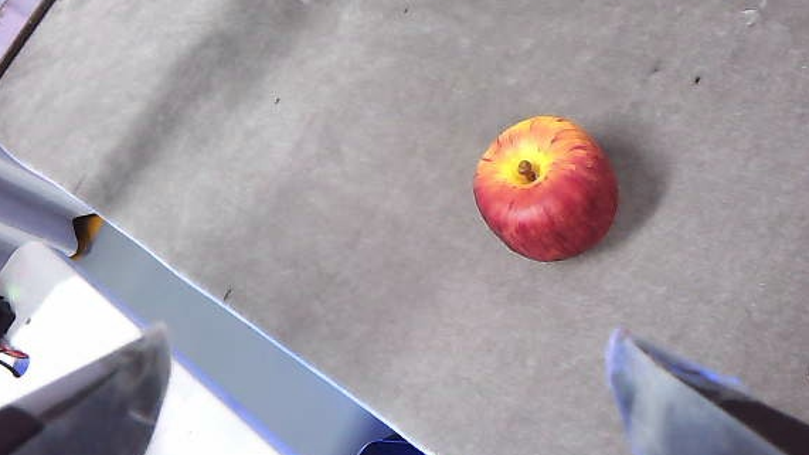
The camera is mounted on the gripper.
Operator: Suppose the phone and the apple trade spots. Would the phone then be the one farther left in the image?
A. no
B. yes
Robot: A. no
Operator: If the gripper always grabs whichever remaining object is closest to the camera, would it grab the phone earlier than the apple?
A. no
B. yes
Robot: A. no
Operator: Packing a shelf left to right in the order shown in the photo, does the apple go in after or before the phone?
A. after
B. before
Robot: A. after
Operator: If the apple and the phone swapped places, would the apple look bigger to the camera afterward?
A. yes
B. no
Robot: B. no
